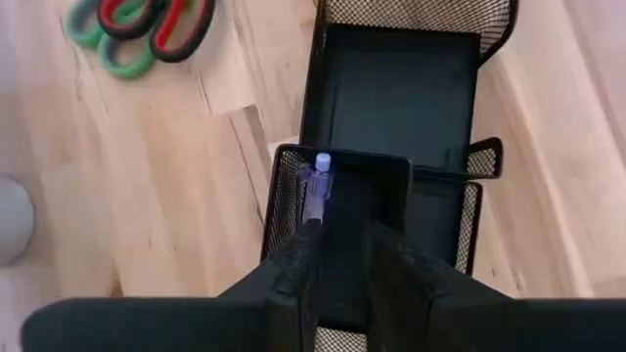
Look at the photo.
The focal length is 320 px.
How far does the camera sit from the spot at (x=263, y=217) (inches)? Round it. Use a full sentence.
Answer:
The distance from the camera to the spot at (x=263, y=217) is 9in.
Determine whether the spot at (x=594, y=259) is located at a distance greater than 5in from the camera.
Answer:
Yes
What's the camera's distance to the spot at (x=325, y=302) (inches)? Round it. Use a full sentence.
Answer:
From the viewpoint of this photo, the spot at (x=325, y=302) is 8in away.
